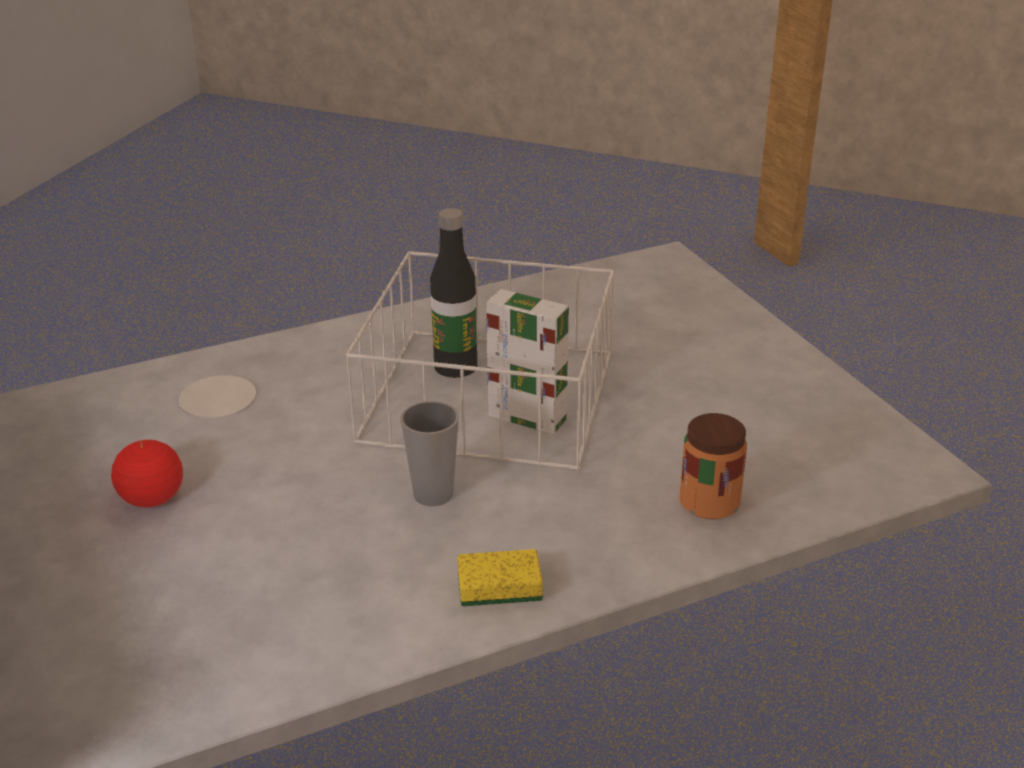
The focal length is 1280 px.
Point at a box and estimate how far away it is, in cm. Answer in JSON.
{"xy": [531, 349], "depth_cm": 157.1}
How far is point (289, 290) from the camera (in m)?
3.754
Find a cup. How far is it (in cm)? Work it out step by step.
Position in the image: (431, 450)
Opposite edges: (429, 401), (429, 505)
Apparent size = 505 − 401 = 104 px
Actual size ≈ 12.2 cm
Distance = focal length × actual size / apparent size = 1280 × 12.2 / 104 = 150.2 cm
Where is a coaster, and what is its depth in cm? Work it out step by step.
Position in the image: (217, 397)
Opposite edges: (179, 401), (255, 393)
Apparent size = √((255 − 179)² + (401 − 393)²) = 76 px
Actual size ≈ 10.0 cm
Distance = focal length × actual size / apparent size = 1280 × 10.0 / 76 = 168.4 cm
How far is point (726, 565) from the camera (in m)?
1.411
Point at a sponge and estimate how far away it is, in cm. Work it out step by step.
Position in the image: (499, 577)
Opposite edges: (459, 580), (540, 574)
Apparent size = √((540 − 459)² + (580 − 574)²) = 81 px
Actual size ≈ 8.6 cm
Distance = focal length × actual size / apparent size = 1280 × 8.6 / 81 = 135.9 cm
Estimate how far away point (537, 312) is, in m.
1.544
